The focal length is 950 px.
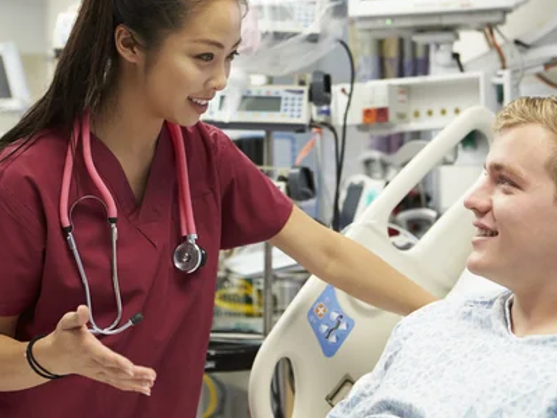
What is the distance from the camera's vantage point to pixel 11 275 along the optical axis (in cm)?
137

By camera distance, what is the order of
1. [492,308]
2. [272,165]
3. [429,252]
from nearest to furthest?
[492,308] → [429,252] → [272,165]

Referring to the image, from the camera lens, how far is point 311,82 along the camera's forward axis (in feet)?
8.49

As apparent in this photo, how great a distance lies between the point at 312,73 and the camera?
2.65m

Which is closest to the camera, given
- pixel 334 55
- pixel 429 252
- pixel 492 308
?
pixel 492 308

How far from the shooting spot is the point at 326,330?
5.75ft

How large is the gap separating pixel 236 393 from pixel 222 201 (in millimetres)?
2365

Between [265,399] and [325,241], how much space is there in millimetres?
300

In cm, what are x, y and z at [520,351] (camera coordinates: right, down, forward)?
(32, 19, 125)

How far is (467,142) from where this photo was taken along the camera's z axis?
2791mm

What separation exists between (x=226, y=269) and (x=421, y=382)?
157 cm

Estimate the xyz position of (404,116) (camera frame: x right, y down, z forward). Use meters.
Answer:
(0.41, -0.30, 3.06)

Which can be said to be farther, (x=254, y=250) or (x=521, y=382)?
(x=254, y=250)

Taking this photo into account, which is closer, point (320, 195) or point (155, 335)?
point (155, 335)

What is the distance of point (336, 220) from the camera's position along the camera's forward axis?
2750 millimetres

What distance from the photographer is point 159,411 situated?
5.02 ft

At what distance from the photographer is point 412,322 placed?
148cm

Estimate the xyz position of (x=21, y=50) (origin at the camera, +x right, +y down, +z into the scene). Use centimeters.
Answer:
(-245, -151, 907)

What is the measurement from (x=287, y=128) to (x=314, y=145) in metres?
0.62

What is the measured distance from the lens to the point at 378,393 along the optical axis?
1410 mm

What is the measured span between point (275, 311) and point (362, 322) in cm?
117

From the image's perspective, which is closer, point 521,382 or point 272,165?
point 521,382

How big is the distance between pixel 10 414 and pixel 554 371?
80 centimetres
